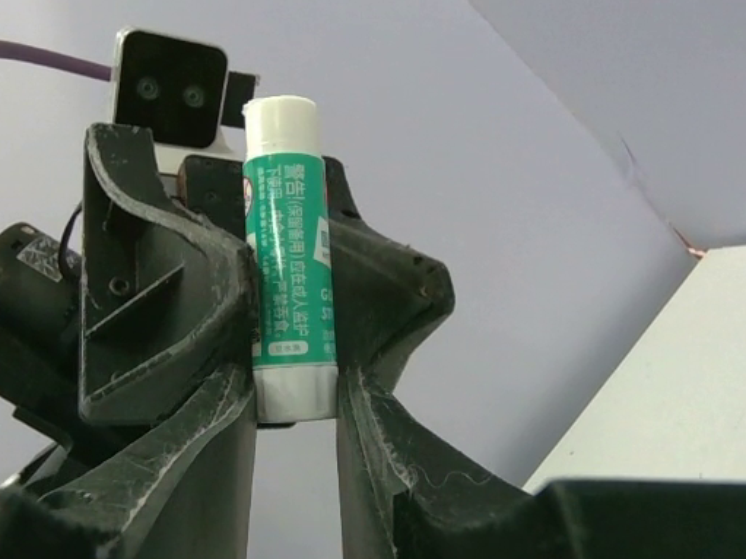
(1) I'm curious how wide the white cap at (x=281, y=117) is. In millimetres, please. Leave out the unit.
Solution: 17
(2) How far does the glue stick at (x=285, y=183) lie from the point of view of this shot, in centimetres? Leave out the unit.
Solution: 14.2
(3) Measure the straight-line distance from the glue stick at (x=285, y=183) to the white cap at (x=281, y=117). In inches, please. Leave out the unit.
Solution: 0.6
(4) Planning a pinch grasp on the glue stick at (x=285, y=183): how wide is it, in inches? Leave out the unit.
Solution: 0.6
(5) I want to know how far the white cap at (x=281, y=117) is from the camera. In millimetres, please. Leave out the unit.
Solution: 146
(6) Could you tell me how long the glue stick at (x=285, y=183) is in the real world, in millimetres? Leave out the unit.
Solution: 74
